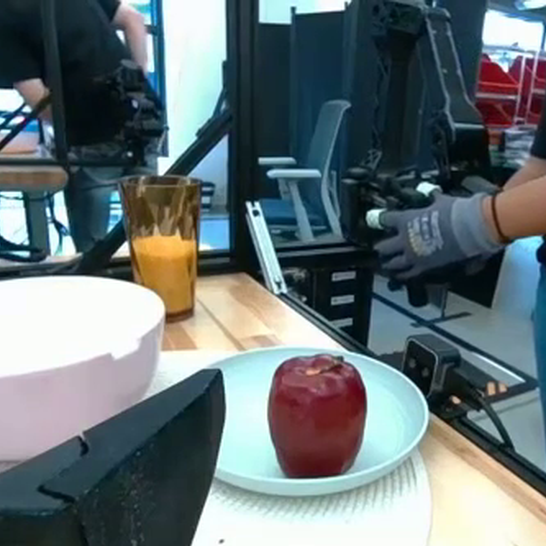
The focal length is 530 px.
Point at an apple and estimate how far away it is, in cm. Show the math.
Location: (317, 399)
Opposite edges: (317, 356), (317, 476)
Size in the image = 476 − 356 = 120 px
Actual size ≈ 7.8 cm
Depth = focal length × actual size ÷ size in the image = 530 × 7.8 ÷ 120 = 34.5 cm
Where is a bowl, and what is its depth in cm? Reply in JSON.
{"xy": [30, 374], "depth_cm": 30.4}
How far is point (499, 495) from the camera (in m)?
0.37
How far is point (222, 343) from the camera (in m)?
0.58
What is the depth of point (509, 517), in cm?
34.9
